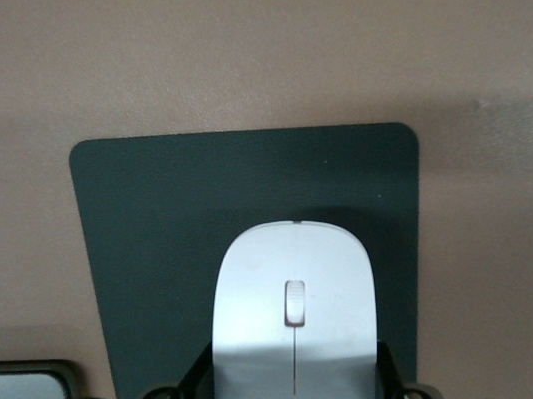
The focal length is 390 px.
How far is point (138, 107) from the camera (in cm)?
17.9
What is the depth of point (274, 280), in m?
0.13
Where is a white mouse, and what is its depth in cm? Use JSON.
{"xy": [295, 317], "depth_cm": 13.0}
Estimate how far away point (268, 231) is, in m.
0.13
